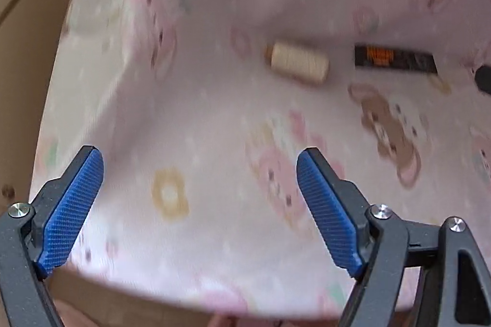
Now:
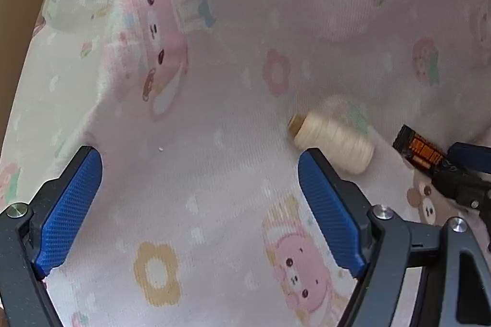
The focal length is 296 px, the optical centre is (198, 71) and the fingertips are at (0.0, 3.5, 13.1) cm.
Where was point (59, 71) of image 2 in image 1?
[85, 65]
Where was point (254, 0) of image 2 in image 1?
out of view
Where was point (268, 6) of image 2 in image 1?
out of view
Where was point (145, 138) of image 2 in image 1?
[153, 97]
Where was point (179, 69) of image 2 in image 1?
[173, 47]
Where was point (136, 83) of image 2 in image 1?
[143, 55]
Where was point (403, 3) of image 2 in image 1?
out of view
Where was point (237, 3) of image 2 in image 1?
out of view
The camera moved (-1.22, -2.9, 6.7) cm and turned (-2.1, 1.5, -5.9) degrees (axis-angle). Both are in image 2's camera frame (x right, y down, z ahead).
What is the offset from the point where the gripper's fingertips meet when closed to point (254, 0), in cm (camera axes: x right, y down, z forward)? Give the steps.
Same point in image 1: out of view, so can't triangulate
Depth ≈ 17.6 cm
Right of the camera ≈ 3.4 cm
Down from the camera ≈ -4.4 cm
Offset = (right, down, depth) − fingertips = (3.4, -4.4, 17.6) − (0.0, 3.5, 13.1) = (3.4, -7.9, 4.5) cm
Would the fingertips close on that exact spot? no
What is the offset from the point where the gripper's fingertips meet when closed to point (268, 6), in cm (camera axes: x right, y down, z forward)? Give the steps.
Same point in image 1: out of view, so can't triangulate
Depth ≈ 17.8 cm
Right of the camera ≈ 4.4 cm
Down from the camera ≈ -4.0 cm
Offset = (right, down, depth) − fingertips = (4.4, -4.0, 17.8) − (0.0, 3.5, 13.1) = (4.4, -7.5, 4.7) cm
Would the fingertips close on that exact spot? no
